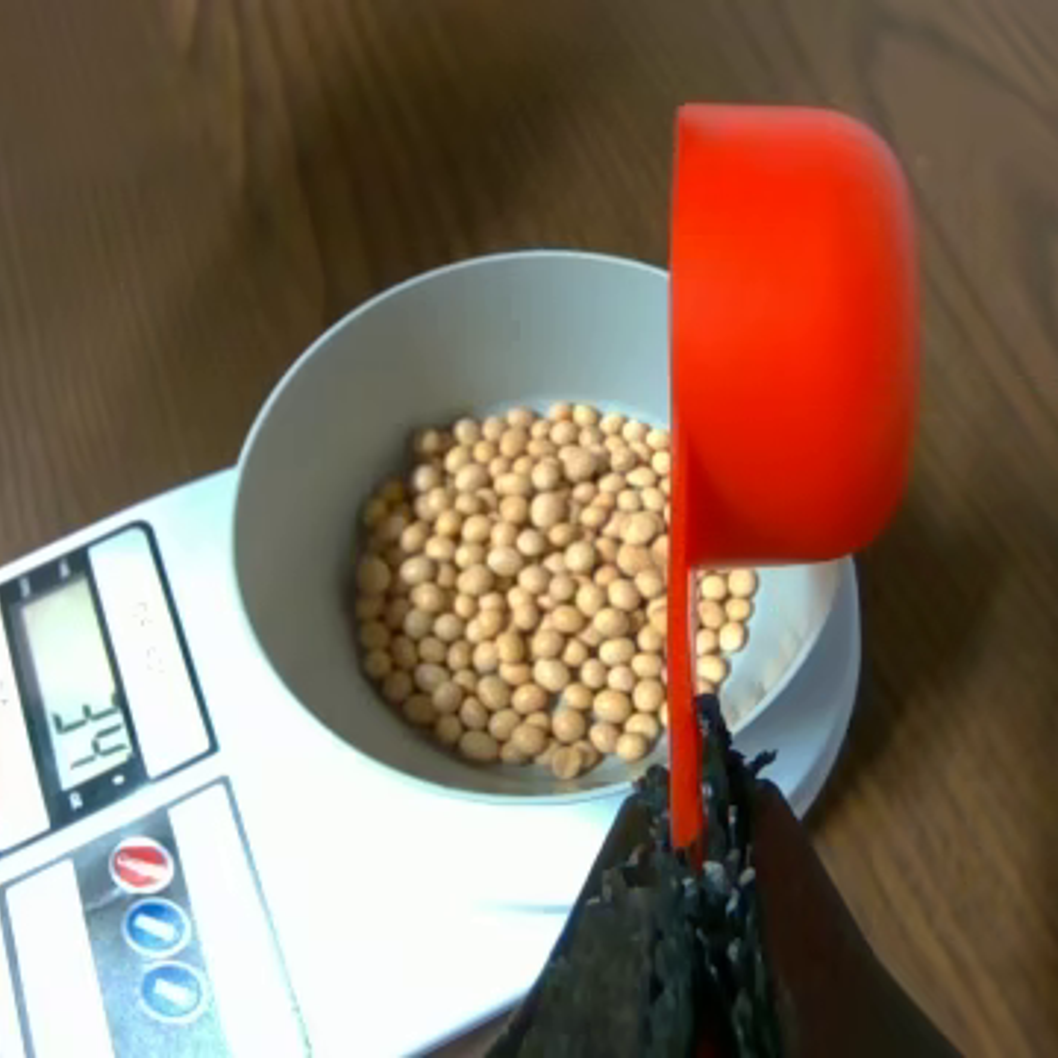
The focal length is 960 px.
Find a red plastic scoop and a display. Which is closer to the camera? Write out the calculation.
Red plastic scoop: pixel (792, 221), depth ≈ 10.3 cm
Display: pixel (69, 656), depth ≈ 23.4 cm
Depths: 10.3 < 23.4
Closer to the camera: red plastic scoop
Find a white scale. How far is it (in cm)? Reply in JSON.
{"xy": [245, 900], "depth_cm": 20.9}
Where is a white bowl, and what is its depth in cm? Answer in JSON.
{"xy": [518, 327], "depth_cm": 22.2}
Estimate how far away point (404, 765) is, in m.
0.172
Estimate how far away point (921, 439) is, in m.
0.296
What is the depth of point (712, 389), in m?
0.102
